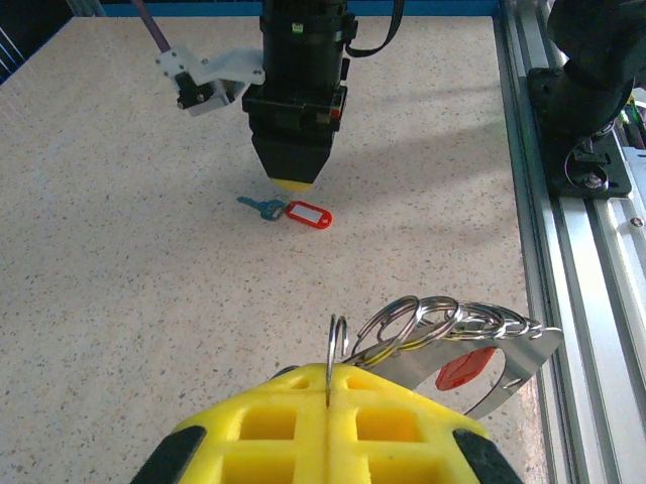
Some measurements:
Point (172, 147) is 0.0 centimeters above the tabletop.
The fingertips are 20.1 centimeters off the tabletop.
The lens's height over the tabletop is 29.7 centimeters.
